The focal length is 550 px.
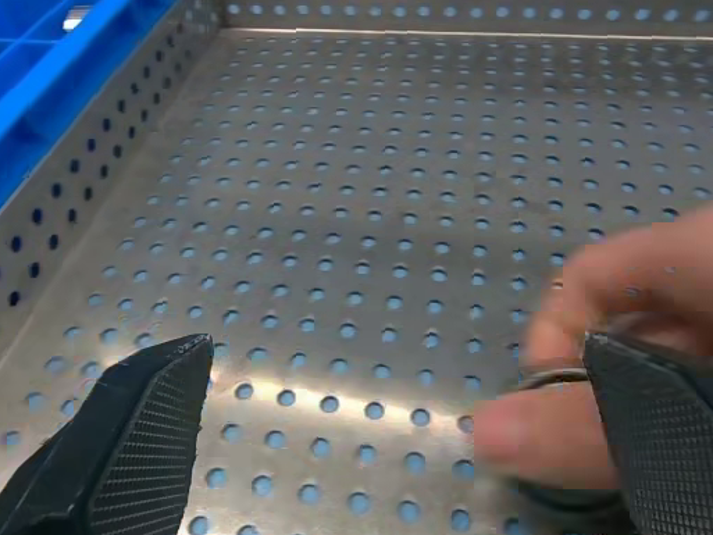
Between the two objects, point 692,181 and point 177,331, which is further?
point 692,181

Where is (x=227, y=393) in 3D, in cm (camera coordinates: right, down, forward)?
(-4.6, 4.6, 19.4)

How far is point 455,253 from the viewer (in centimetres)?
23.4

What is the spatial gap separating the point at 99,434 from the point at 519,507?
0.456 feet

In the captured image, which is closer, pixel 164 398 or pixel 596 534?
pixel 164 398

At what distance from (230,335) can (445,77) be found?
204 mm

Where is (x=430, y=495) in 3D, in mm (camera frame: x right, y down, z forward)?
(23, 71, 168)

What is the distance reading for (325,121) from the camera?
30.1 cm

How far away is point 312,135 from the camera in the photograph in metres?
0.293

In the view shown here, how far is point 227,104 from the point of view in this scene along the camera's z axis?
31.5 cm

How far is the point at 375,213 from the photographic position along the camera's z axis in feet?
0.830

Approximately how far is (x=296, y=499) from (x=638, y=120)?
25.2 centimetres

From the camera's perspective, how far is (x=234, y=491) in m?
0.171

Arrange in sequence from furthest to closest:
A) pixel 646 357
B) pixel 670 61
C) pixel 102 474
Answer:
pixel 670 61 → pixel 646 357 → pixel 102 474

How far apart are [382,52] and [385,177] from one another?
0.387ft

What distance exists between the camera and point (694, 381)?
0.074m

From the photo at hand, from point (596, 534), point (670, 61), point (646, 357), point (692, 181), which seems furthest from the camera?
point (670, 61)

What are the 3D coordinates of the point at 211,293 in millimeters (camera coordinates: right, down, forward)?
(-59, 11, 224)

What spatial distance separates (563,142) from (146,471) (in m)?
0.264

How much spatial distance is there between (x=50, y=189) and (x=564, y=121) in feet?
0.819

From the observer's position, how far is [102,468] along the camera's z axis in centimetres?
5.9

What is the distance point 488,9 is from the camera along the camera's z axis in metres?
0.339
